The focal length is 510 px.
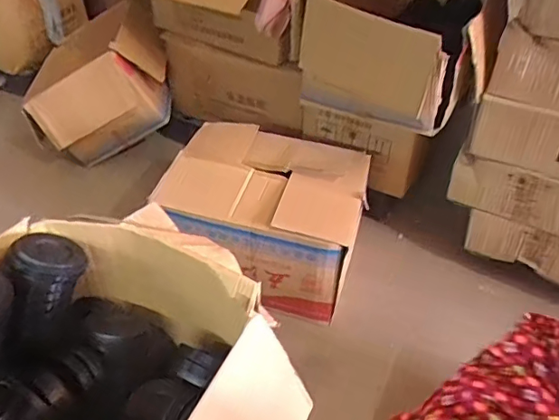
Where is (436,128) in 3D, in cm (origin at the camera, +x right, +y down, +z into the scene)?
(47.8, -24.9, 156.5)

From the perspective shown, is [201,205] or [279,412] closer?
[279,412]

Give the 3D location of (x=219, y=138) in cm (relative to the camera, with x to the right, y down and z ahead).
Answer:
(-20.2, -24.1, 170.8)

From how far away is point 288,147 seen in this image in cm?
162.7

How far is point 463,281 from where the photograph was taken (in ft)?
5.849

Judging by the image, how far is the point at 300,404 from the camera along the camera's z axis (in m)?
0.802

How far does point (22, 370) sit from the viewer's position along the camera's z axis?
0.813 metres

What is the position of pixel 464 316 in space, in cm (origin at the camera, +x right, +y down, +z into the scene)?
(60.9, 35.0, 169.5)

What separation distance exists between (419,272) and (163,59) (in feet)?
4.314

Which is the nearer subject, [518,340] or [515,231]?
[518,340]

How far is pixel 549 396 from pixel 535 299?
1.530m

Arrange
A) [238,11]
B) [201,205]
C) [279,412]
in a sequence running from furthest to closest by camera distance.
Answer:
[238,11] > [201,205] > [279,412]

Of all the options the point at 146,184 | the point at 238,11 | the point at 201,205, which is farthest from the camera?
the point at 146,184

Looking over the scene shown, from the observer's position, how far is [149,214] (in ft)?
3.538

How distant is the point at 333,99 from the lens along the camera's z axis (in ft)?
5.477

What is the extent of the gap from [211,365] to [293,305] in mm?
825

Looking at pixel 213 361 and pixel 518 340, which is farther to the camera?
pixel 213 361

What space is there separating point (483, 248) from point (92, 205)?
1529mm

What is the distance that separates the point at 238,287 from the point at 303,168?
0.845m

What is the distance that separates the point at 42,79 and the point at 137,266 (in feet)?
6.411

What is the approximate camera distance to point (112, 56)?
1904mm

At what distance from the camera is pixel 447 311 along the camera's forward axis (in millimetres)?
1709

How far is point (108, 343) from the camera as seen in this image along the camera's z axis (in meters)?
0.857
